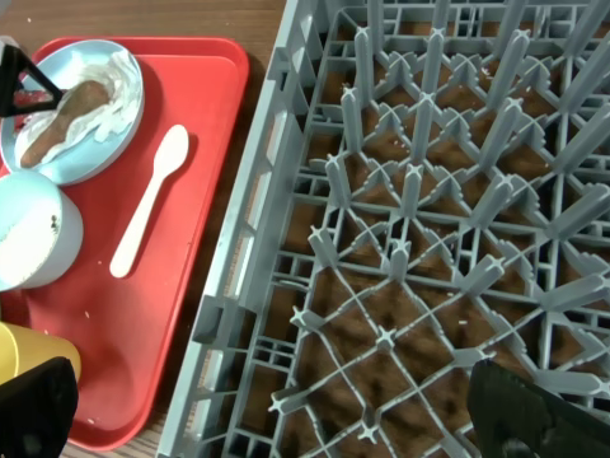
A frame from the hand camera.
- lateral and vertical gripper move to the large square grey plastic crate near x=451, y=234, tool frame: right: 137 millimeters / down: 65 millimeters
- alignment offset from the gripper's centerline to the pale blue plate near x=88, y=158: left: 200 millimeters / down: 44 millimeters
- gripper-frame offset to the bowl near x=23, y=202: left: 259 millimeters / down: 81 millimeters / forward: 323 millimeters
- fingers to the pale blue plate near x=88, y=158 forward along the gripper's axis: 361 millimeters
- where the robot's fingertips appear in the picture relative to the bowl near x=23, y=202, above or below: below
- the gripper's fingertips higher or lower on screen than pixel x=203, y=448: higher
